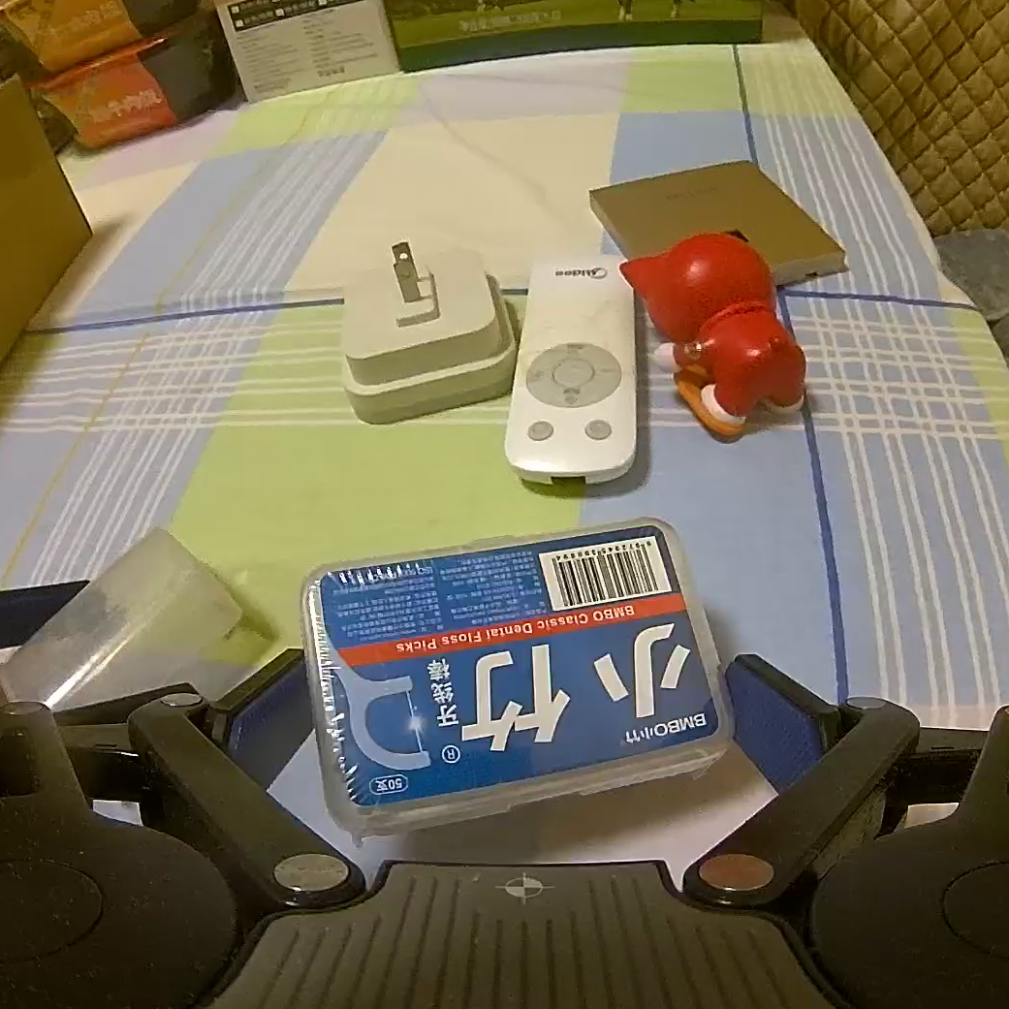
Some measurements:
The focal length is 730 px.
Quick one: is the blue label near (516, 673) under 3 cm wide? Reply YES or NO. NO
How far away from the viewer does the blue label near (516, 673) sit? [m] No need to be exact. 0.12 m
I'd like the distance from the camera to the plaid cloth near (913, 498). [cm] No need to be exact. 21 cm
